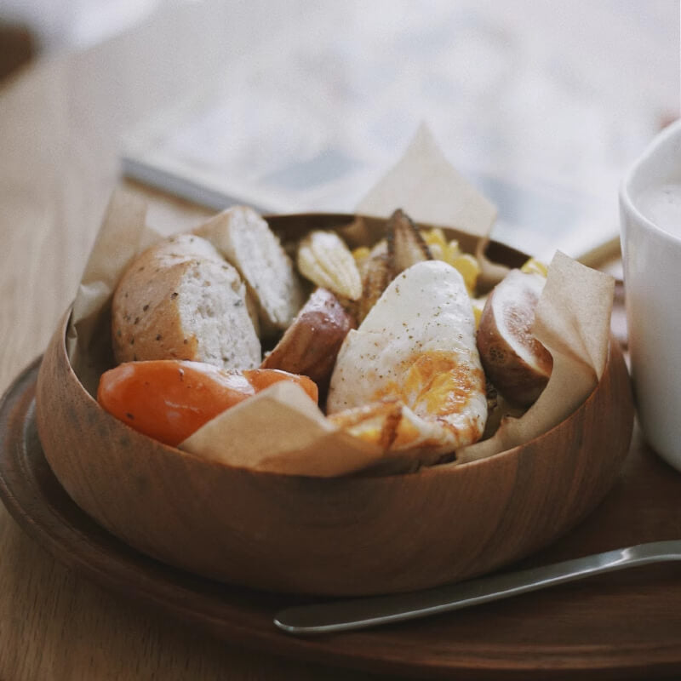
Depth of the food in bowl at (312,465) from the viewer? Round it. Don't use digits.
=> thirty-seven centimetres
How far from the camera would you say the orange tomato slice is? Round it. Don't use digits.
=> forty centimetres
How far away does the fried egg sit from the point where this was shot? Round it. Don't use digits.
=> forty-three centimetres
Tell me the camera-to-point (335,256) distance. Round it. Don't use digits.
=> fifty-two centimetres
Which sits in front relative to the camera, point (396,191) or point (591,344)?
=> point (591,344)
